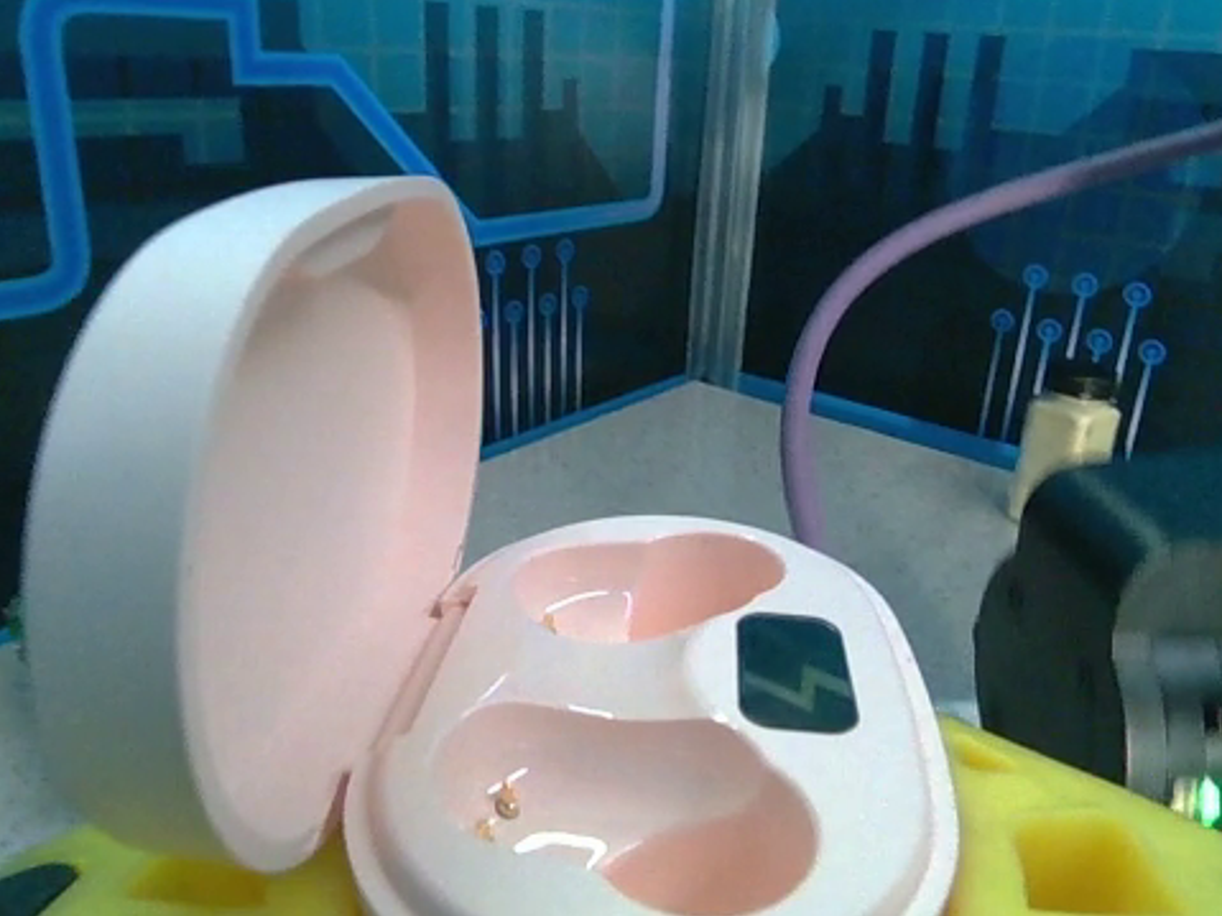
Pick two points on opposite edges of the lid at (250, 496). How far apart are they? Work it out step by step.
True size ~ 4.0 cm
Endpoints: (181, 854), (311, 182)
Size in the image = sqrt((311 - 181)**2 + (854 - 182)**2) = 684 px
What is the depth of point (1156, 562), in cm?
15.3
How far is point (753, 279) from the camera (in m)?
0.906
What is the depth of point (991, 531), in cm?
62.4
